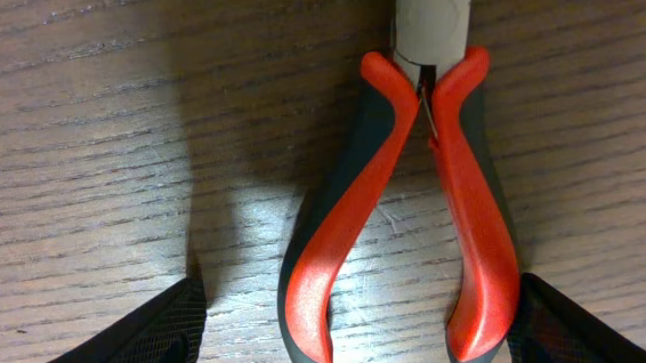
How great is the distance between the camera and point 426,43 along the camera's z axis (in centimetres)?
6.7

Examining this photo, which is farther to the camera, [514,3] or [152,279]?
[152,279]

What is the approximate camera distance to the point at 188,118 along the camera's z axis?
7.8cm

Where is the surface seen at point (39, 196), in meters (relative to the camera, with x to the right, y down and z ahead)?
(-0.066, 0.004, 0.086)

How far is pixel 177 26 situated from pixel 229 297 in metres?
0.068

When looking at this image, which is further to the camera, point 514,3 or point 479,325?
point 479,325

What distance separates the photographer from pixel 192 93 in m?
0.076

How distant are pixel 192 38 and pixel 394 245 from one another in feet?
0.214

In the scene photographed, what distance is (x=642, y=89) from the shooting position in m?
0.075

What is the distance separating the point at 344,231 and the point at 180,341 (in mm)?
49

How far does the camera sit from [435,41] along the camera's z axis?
6.6cm

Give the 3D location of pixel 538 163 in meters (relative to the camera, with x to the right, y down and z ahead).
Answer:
(0.049, -0.004, 0.083)

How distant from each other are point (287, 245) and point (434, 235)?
0.037m

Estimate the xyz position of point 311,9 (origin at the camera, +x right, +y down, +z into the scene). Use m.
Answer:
(-0.002, -0.032, 0.069)

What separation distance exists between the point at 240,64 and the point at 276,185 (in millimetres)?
28

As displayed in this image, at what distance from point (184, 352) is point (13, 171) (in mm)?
58

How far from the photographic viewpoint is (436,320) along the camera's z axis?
0.341ft

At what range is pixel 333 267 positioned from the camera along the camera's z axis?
0.087 meters

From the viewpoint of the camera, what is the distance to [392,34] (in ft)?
0.228

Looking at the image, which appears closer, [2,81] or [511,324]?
[2,81]

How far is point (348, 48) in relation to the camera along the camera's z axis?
0.236 ft
